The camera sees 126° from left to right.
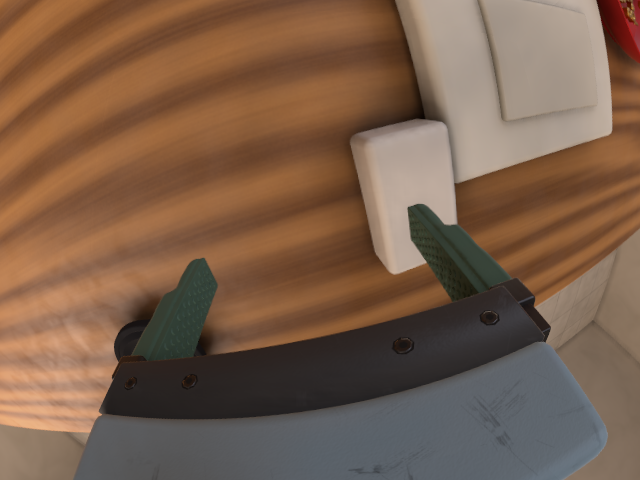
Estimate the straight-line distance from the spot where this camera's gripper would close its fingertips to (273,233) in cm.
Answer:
7.0

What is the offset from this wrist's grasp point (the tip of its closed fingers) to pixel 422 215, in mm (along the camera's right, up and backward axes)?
(56, 16, 21)

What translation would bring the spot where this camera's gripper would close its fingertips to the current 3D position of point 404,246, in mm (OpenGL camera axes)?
(65, 0, -41)

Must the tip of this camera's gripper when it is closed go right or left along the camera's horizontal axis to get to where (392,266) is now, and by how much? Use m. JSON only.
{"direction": "right", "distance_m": 0.058}

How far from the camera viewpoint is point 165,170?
0.18m

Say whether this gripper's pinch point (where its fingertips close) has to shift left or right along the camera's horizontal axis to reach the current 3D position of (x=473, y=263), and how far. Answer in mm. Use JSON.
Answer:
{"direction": "right", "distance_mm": 60}

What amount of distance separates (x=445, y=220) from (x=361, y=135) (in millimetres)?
83

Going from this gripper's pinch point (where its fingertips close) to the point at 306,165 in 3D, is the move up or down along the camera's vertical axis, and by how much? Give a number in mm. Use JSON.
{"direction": "up", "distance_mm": 56}

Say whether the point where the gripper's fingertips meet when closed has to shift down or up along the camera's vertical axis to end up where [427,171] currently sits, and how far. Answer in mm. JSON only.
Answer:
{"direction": "up", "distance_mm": 48}

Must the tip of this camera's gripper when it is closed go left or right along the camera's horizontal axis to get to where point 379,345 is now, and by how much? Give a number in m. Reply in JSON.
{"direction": "right", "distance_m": 0.020}

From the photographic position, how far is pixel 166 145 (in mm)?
174

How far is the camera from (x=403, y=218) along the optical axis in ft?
0.60

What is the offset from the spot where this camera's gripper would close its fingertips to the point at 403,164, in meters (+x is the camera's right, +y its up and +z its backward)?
(0.058, 0.050, -0.016)

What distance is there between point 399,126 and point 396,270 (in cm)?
9.9

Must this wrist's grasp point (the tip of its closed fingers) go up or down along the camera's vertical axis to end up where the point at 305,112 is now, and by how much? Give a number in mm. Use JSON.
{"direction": "up", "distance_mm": 90}

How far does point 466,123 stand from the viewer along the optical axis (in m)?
0.17

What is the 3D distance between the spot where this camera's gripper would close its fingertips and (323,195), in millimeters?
69

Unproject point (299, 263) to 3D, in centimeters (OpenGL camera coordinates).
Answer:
(-1.6, -1.9, -23.0)

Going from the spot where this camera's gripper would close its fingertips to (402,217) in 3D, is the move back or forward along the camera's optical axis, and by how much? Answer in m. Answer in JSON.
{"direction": "forward", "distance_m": 0.031}

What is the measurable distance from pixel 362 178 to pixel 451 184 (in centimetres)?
6.1
